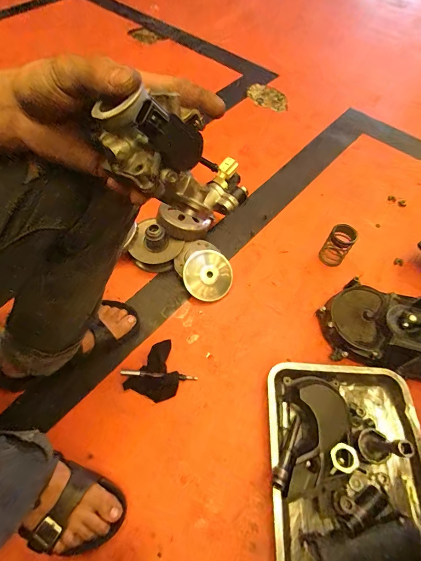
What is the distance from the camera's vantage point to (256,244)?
77.3 centimetres

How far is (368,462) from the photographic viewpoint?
52.2 centimetres

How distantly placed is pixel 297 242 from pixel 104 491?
66.6 centimetres

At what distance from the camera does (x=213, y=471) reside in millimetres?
531

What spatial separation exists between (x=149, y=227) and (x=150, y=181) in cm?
51.4

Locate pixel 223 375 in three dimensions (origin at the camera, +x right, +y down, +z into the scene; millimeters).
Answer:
(27, 191, 613)

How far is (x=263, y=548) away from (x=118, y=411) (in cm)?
32.4

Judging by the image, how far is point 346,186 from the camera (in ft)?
2.975

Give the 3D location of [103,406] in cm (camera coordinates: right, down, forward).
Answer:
(-20.2, 23.8, 57.4)

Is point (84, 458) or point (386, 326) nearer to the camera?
point (84, 458)

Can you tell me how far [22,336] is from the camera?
1.489 ft

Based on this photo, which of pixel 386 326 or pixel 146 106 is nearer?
pixel 146 106

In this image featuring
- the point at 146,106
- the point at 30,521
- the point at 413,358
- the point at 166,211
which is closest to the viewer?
the point at 146,106

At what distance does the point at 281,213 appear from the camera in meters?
0.812

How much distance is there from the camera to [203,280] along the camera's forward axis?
67.4cm

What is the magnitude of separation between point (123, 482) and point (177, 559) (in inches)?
5.45

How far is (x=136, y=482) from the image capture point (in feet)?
1.724

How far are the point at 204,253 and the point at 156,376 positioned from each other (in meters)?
0.285

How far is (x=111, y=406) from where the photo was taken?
0.576 metres

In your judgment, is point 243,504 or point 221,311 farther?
point 221,311

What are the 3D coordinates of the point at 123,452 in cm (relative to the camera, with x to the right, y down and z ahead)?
(-15.7, 30.8, 54.8)

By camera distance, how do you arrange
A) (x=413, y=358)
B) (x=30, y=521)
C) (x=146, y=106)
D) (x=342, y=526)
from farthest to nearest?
(x=413, y=358)
(x=342, y=526)
(x=30, y=521)
(x=146, y=106)

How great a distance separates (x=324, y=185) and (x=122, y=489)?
0.883m
